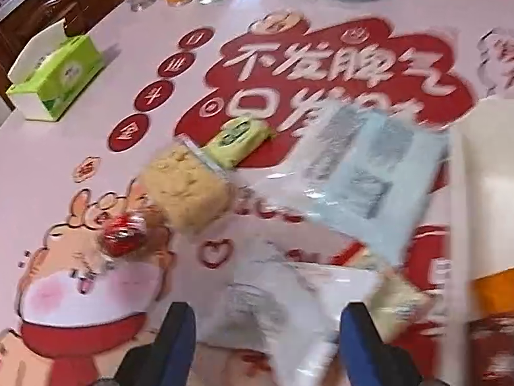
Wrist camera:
Determine the physical width of the white packet at [362, 171]. Measure in centimeters. Return JSON.
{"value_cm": 11.6}

Let me know the depth of the white packet at [362, 171]. Measure in centimeters. Return JSON.
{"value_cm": 31.6}

